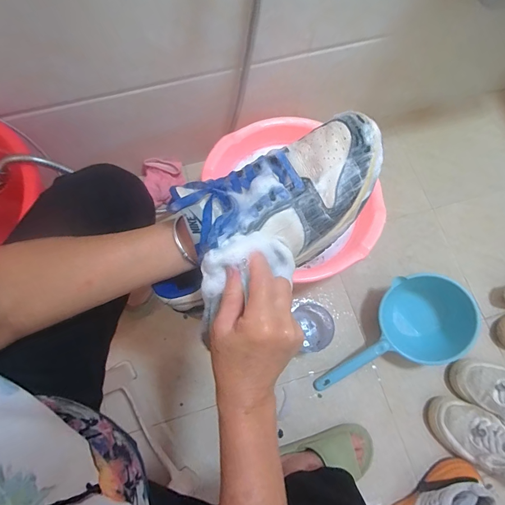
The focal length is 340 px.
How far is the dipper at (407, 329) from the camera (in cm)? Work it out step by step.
Edges: (317, 378), (472, 345)
Physical span ~ 35.1 cm
Span in pixels = sqrt((472 - 317)**2 + (378 - 345)**2) = 158 px
Distance from the camera = focal length * physical span / span in pixels = 340 * 35.1 / 158 = 75.5 cm
